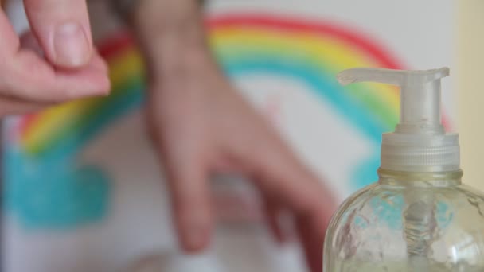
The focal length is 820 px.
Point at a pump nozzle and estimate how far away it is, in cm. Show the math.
Position in the image: (415, 120)
Edges: (388, 69), (437, 168)
Size in the image = √((437 − 388)² + (168 − 69)²) = 110 px
Real size ≈ 4.4 cm
Depth = focal length × real size ÷ size in the image = 820 × 4.4 ÷ 110 = 32.8 cm
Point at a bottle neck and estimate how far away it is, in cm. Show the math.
Position in the image: (419, 178)
Edges: (379, 178), (461, 178)
Size in the image = 461 − 379 = 82 px
Real size ≈ 3.3 cm
Depth = focal length × real size ÷ size in the image = 820 × 3.3 ÷ 82 = 33.0 cm
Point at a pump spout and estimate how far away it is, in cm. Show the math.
Position in the image: (410, 95)
Edges: (345, 70), (439, 112)
Size in the image = √((439 − 345)² + (112 − 70)²) = 103 px
Real size ≈ 4.2 cm
Depth = focal length × real size ÷ size in the image = 820 × 4.2 ÷ 103 = 33.4 cm
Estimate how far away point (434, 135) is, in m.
0.322
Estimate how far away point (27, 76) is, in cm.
31.5
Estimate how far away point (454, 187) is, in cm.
32.8
